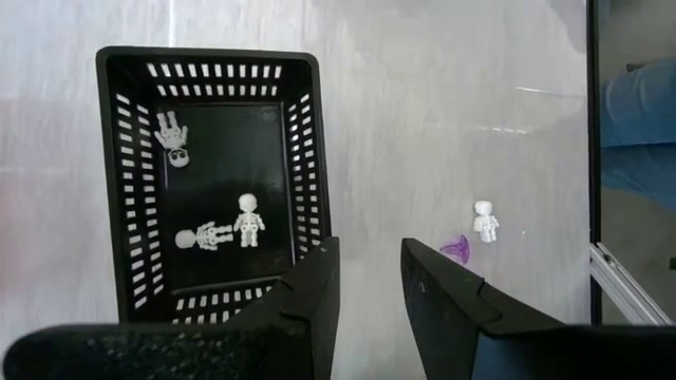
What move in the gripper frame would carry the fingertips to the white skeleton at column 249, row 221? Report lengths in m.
left by 0.07 m / down by 0.04 m / forward by 0.11 m
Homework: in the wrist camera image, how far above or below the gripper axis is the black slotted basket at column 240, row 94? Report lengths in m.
up by 0.04 m
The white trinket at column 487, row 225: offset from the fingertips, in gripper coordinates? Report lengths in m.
right by 0.11 m / down by 0.07 m / forward by 0.16 m
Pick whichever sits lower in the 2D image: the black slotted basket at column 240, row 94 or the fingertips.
the fingertips
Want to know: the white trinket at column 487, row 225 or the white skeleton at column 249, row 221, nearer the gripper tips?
the white skeleton
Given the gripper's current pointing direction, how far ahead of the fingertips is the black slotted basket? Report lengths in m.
around 0.14 m
